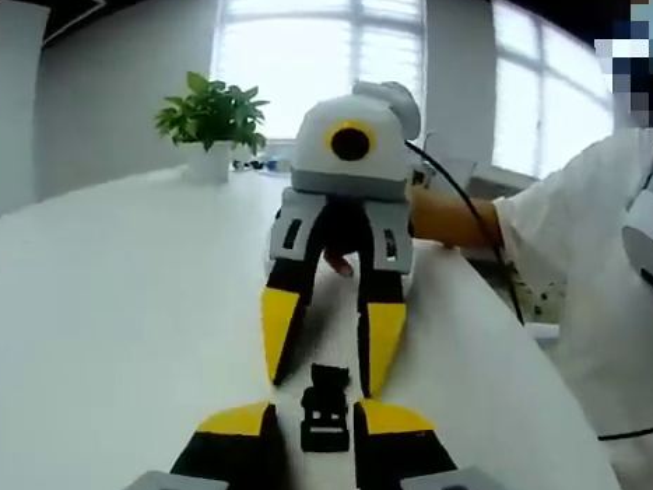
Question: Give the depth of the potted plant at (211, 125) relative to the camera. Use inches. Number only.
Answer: 31.9

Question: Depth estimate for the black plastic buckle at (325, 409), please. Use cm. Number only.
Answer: 11.7

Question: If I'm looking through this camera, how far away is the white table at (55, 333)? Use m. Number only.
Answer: 0.133

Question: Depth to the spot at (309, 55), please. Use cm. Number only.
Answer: 207.5

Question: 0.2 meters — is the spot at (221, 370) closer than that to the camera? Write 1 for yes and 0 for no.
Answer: 1

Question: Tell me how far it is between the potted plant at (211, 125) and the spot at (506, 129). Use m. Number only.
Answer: 2.394

